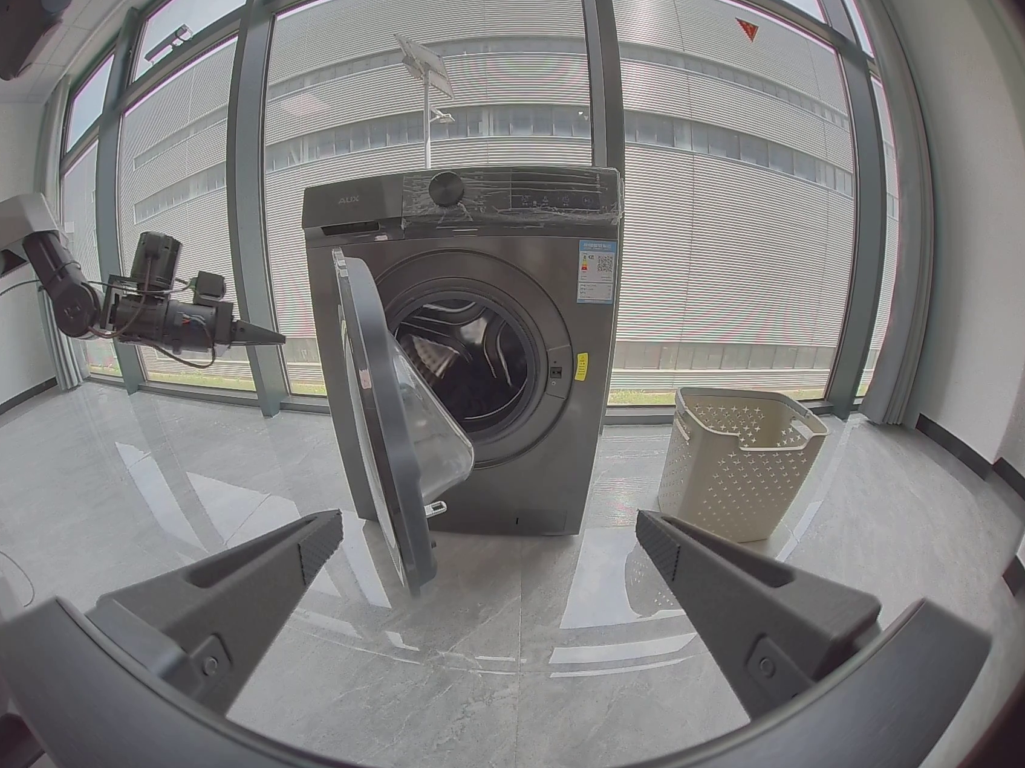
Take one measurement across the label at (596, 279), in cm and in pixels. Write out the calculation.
True span ≈ 10.8 cm
Endpoints: (595, 303), (598, 240)
Span in the image = sqrt((598 - 595)^2 + (303 - 240)^2) = 63 px
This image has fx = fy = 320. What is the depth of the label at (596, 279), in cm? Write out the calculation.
Distance from the camera = focal length * true span / span in the image = 320 * 10.8 / 63 = 54.9 cm
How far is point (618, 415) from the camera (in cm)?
125.6
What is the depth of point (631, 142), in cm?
92.8
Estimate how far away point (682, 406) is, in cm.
68.4
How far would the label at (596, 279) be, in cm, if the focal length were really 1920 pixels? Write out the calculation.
Distance from the camera = focal length * true span / span in the image = 1920 * 10.8 / 63 = 329.1 cm
